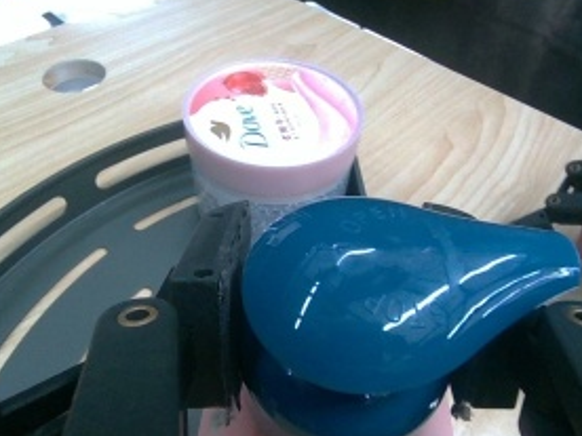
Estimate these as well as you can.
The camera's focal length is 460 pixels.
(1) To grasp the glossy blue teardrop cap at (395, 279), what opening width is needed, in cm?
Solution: Approx. 4.6 cm
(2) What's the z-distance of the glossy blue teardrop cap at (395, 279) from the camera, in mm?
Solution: Approx. 75 mm
